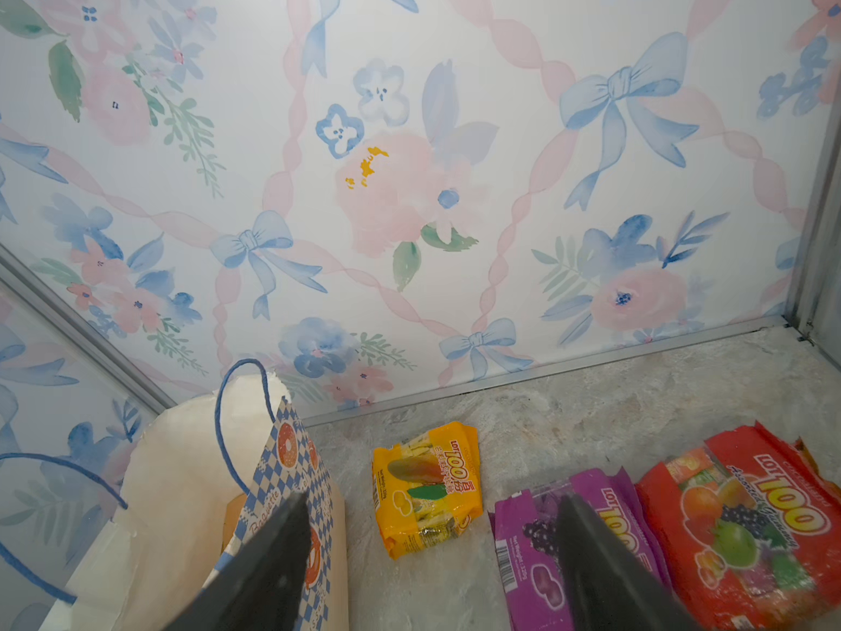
The purple pack at (524, 514): left or right of the hand?
=> right
In the wrist-mounted camera's picture, how far above or below the tool's aim does the purple pack at (524, 514) appear? [centimeters] No need to be exact.
=> down by 32
Estimate depth: the purple pack at (524, 514). [centimeters] No need to be exact. Number only.
=> 44
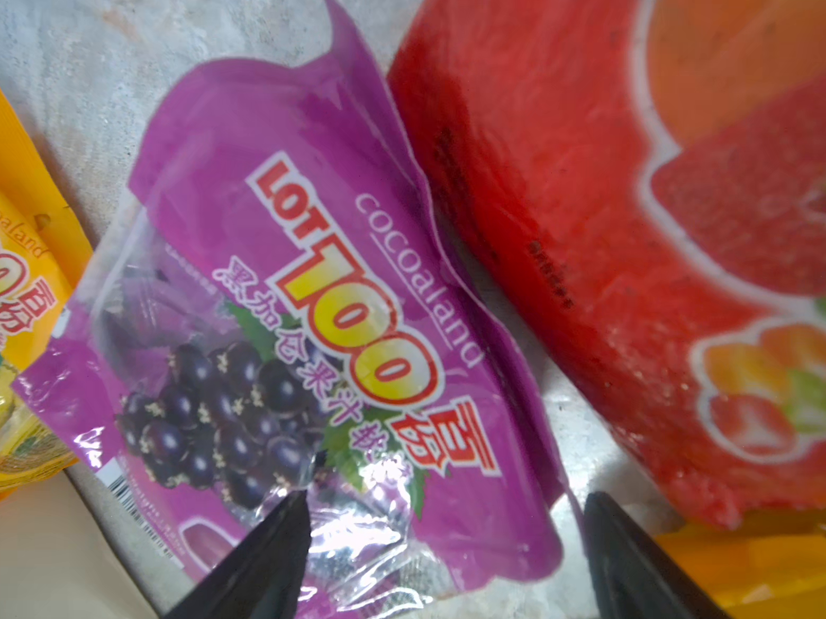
The yellow pack at (32, 287): left or right of the hand?
=> left
In the wrist-mounted camera's picture, how far above or below the tool's aim does the purple grape-printed pack at (279, 347) appear? [centimeters] No need to be exact.
=> up by 4
Estimate depth: the yellow pack at (32, 287). [centimeters] No need to be exact. Number only.
=> 17
